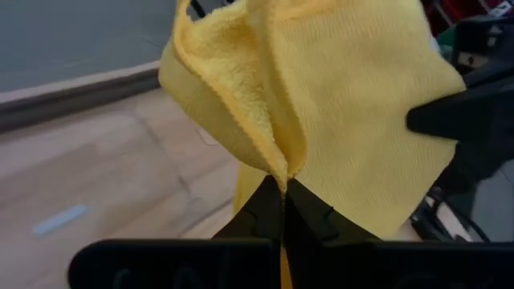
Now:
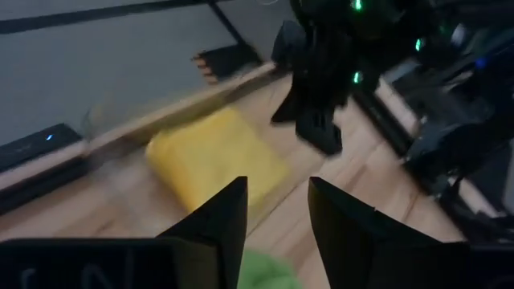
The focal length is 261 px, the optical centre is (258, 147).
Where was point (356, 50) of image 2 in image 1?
moved
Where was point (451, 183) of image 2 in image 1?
[430, 203]
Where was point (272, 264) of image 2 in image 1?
out of view
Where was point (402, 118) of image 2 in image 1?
hidden
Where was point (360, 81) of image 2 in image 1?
moved
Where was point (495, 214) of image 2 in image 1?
[474, 240]
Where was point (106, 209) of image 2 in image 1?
out of view
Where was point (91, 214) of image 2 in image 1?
out of view
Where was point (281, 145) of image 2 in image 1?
hidden
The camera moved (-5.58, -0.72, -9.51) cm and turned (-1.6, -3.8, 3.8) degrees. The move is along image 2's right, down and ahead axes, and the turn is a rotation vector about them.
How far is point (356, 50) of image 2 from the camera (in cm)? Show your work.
Match in image 1: it moved, so can't triangulate
Depth ~ 24.3 cm
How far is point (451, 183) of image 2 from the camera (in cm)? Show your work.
Match in image 1: (430, 203)
Lens distortion: small
With the camera's turn undone = (430, 203) rotated by (1.6, 3.8, -3.8) degrees = (458, 185)
Parallax in x = 458 - 451 = 7 px, too small to triangulate
Depth ~ 61.5 cm
